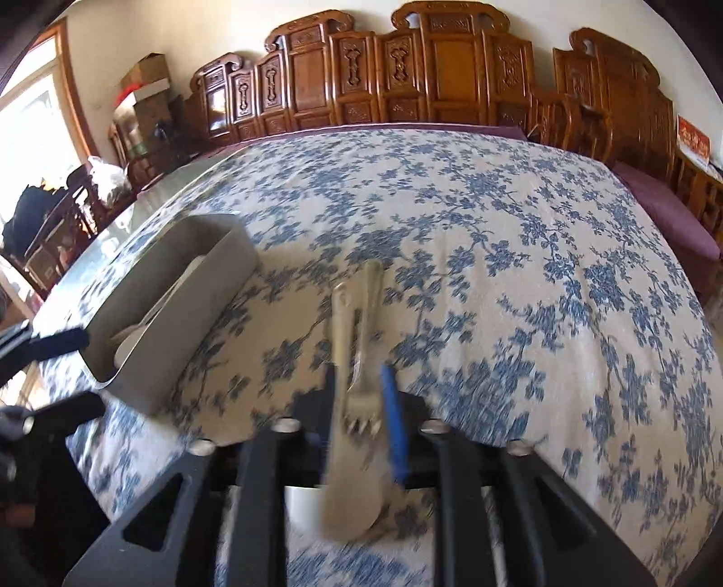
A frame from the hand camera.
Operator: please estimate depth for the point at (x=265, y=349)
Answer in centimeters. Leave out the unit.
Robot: 20.0
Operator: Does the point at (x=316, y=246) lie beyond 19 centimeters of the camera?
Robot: yes
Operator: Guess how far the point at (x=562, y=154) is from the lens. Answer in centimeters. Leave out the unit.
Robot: 41.0
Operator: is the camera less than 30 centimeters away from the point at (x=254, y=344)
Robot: yes
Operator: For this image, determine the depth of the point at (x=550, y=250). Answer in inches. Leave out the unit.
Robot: 8.9
